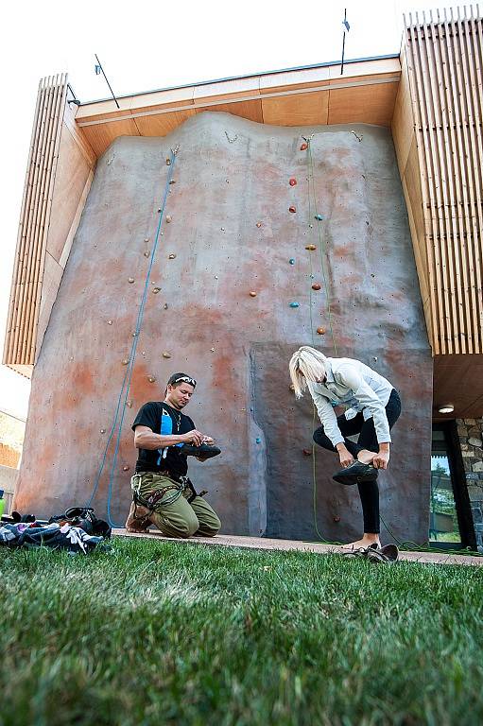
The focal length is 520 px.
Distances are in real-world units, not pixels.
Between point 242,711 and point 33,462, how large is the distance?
5.94 metres

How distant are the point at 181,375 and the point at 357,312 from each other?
2.52m

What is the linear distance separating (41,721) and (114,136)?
7.92m

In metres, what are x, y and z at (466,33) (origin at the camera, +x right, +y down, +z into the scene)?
(2.48, -3.62, 5.77)

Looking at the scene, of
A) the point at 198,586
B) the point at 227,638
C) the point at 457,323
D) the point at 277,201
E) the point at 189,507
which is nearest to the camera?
the point at 227,638

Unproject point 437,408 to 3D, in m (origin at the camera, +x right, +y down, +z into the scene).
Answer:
(2.93, 0.69, 7.87)

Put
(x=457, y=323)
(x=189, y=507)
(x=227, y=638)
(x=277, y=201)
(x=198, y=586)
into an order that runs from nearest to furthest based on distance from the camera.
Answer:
(x=227, y=638) → (x=198, y=586) → (x=189, y=507) → (x=457, y=323) → (x=277, y=201)

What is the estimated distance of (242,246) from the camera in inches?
244

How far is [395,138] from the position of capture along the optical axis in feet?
22.1

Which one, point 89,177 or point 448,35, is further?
point 89,177

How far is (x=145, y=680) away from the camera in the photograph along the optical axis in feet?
2.06

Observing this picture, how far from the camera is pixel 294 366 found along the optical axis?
3.88 metres

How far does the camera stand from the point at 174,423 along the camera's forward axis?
4004 mm

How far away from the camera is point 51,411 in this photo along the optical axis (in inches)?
236

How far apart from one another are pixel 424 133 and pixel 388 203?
0.90 metres

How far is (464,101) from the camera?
573cm

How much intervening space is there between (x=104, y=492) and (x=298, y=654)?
4.87 m

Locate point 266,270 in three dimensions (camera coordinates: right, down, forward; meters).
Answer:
(0.28, -1.06, 6.05)

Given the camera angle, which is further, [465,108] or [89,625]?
[465,108]

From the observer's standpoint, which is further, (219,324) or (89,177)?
(89,177)

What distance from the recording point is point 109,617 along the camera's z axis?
92 cm

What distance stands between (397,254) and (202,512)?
3819 millimetres

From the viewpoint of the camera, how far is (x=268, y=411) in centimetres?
550
